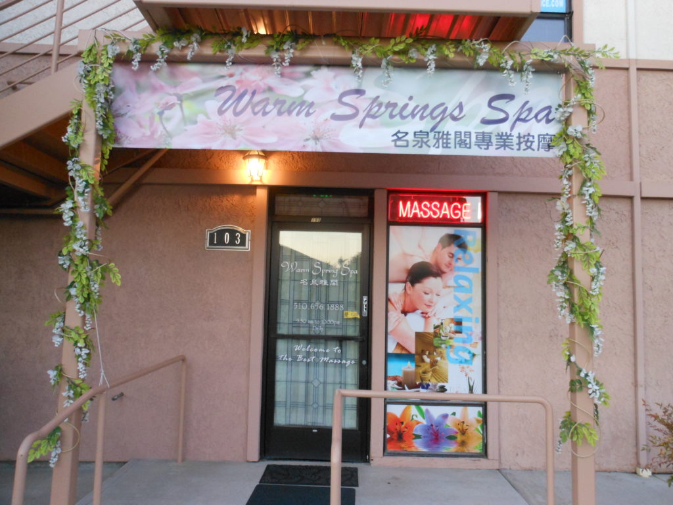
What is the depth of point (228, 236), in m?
4.936
